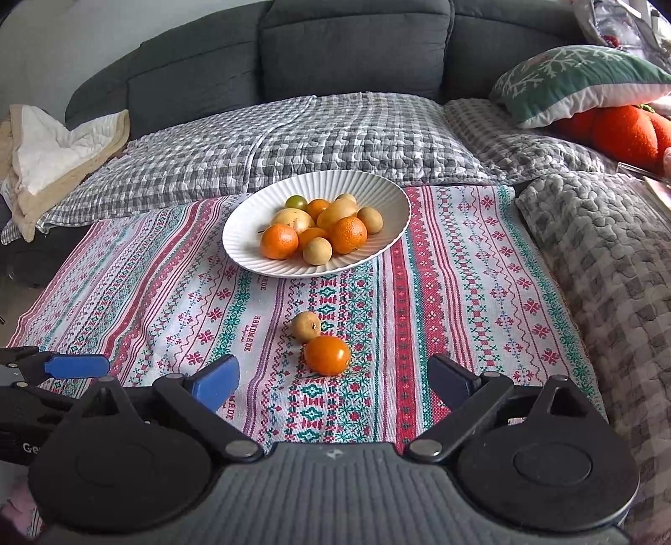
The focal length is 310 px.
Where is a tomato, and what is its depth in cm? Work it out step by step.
Position in the image: (327, 354)
Edges: (303, 355), (350, 355)
Apparent size = 350 − 303 = 47 px
Physical size ≈ 3.6 cm
Distance from the camera = focal length × physical size ÷ apparent size = 310 × 3.6 ÷ 47 = 23.7 cm
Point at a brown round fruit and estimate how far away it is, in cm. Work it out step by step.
Position in the image: (306, 326)
Edges: (292, 333), (319, 319)
Apparent size = √((319 − 292)² + (333 − 319)²) = 30 px
Physical size ≈ 2.5 cm
Distance from the camera = focal length × physical size ÷ apparent size = 310 × 2.5 ÷ 30 = 25.8 cm
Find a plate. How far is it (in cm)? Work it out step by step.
Position in the image: (376, 192)
Edges: (223, 242), (410, 205)
Apparent size = √((410 − 223)² + (242 − 205)²) = 191 px
Physical size ≈ 20.5 cm
Distance from the camera = focal length × physical size ÷ apparent size = 310 × 20.5 ÷ 191 = 33.3 cm
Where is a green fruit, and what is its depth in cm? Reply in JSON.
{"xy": [294, 201], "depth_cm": 36.5}
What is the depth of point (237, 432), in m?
0.062
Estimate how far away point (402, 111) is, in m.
0.602
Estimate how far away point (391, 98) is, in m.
0.693
